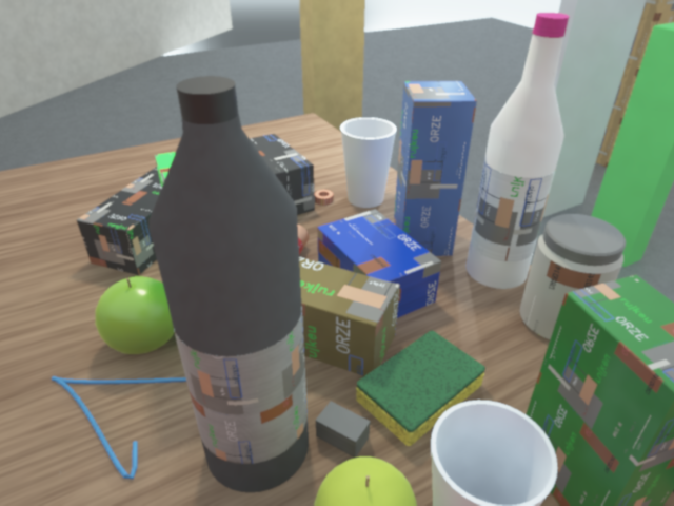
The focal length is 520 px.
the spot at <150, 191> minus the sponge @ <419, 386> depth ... 0.216 m
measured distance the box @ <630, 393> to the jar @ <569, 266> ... 0.202 m
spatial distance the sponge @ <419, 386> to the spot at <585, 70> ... 1.954 m
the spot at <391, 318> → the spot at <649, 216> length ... 1.830 m
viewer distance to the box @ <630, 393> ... 0.313 m
